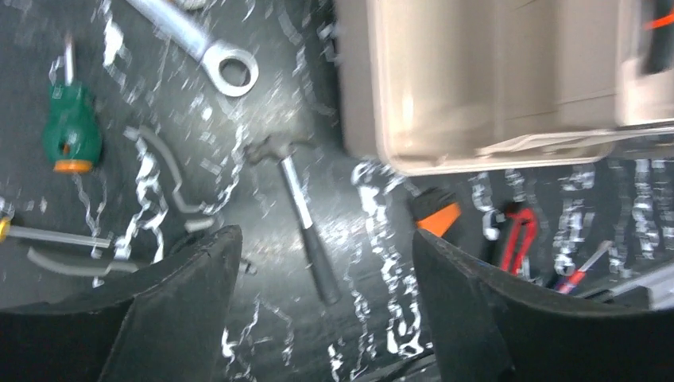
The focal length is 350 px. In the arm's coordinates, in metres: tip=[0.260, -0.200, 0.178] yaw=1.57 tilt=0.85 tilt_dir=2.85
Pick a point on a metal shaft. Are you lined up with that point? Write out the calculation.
Metal shaft: pixel (286, 163)
Where the gripper would land if lowered vertically: (268, 200)
Error right in the picture ≈ 0.017 m
Error up in the picture ≈ 0.034 m
Picture right, in the arm's axes = (cos(yaw), sin(yaw)) = (cos(1.57), sin(1.57)) = (0.001, 1.000)
Picture up, in the arm's axes = (-sin(yaw), cos(yaw)) = (-1.000, 0.001)
Move = error right · picture right + error up · picture up = 0.017 · (0.001, 1.000) + 0.034 · (-1.000, 0.001) = (-0.034, 0.017) m
New position = tip + move = (0.260, -0.200) + (-0.034, 0.017) = (0.226, -0.183) m
Length of the move = √((-0.034)² + 0.017²) = 0.038 m
Lined up (within 0.02 m)? 0.038 ≥ 0.02, so no
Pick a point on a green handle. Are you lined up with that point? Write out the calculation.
Green handle: pixel (71, 135)
Where the gripper would land if lowered vertically: (268, 200)
Error right in the picture ≈ -0.138 m
Error up in the picture ≈ 0.051 m
Picture right, in the arm's axes = (cos(yaw), sin(yaw)) = (cos(1.57), sin(1.57)) = (0.001, 1.000)
Picture up, in the arm's axes = (-sin(yaw), cos(yaw)) = (-1.000, 0.001)
Move = error right · picture right + error up · picture up = -0.138 · (0.001, 1.000) + 0.051 · (-1.000, 0.001) = (-0.051, -0.138) m
New position = tip + move = (0.260, -0.200) + (-0.051, -0.138) = (0.209, -0.338) m
Length of the move = √((-0.051)² + (-0.138)²) = 0.147 m
Lined up (within 0.02 m)? 0.147 ≥ 0.02, so no
